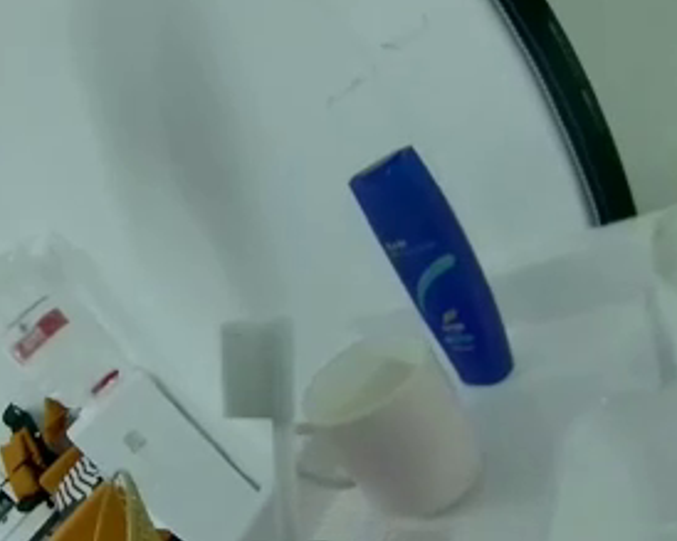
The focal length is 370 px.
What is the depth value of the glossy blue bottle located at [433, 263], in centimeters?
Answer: approx. 24.4 cm
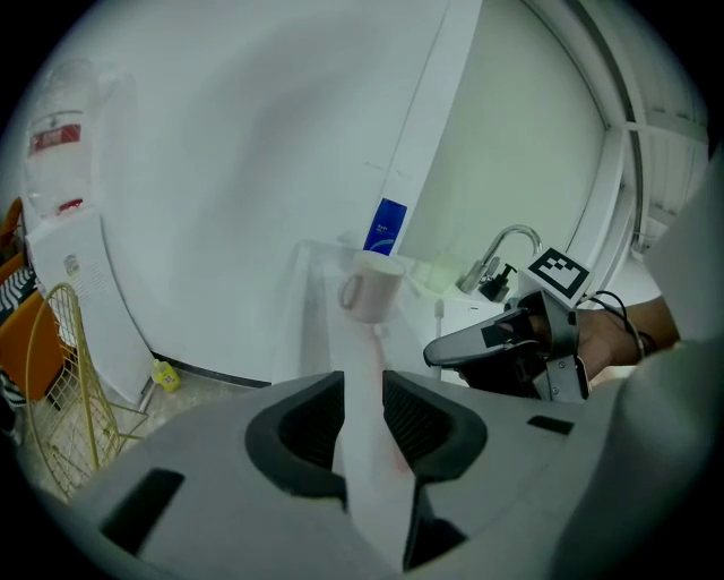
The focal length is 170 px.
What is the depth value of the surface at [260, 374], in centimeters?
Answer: approx. 63.2 cm
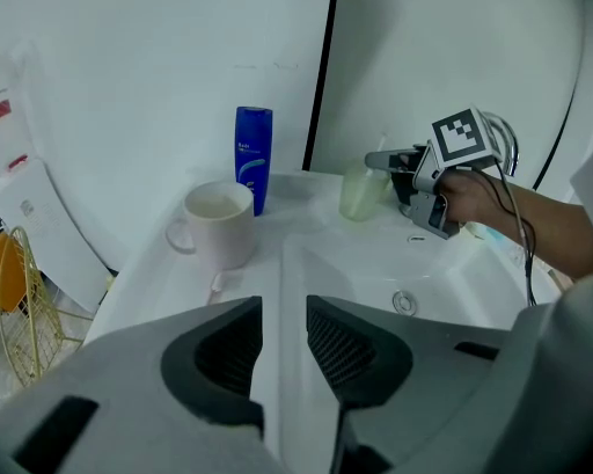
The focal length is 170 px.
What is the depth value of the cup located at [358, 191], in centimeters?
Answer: approx. 29.1 cm
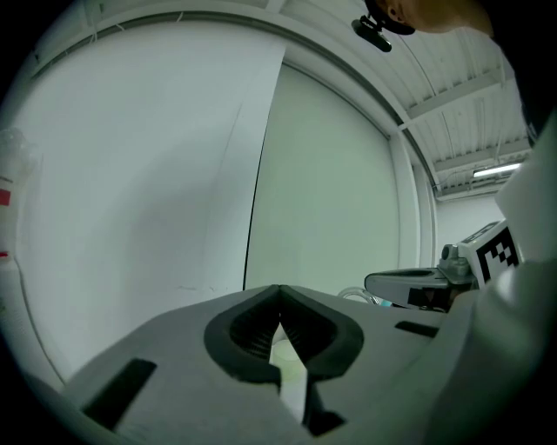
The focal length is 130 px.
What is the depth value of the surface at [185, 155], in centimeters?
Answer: approx. 26.2 cm
